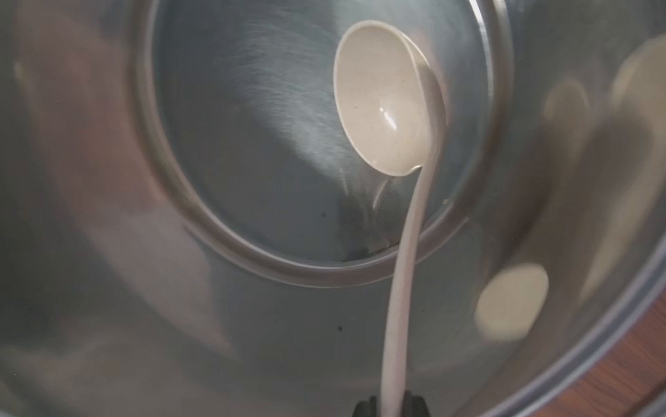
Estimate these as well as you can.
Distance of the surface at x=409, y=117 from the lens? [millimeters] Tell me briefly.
Looking through the camera, the surface at x=409, y=117 is about 177 mm away.
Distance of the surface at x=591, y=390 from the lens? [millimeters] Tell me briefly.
Looking through the camera, the surface at x=591, y=390 is about 258 mm away.
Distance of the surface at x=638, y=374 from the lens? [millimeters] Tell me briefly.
Looking through the camera, the surface at x=638, y=374 is about 251 mm away.
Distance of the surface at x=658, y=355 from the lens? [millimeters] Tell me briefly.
Looking through the camera, the surface at x=658, y=355 is about 247 mm away.
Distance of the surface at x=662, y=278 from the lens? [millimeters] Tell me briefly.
Looking through the camera, the surface at x=662, y=278 is about 81 mm away.
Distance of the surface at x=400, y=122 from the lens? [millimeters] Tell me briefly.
Looking through the camera, the surface at x=400, y=122 is about 181 mm away.
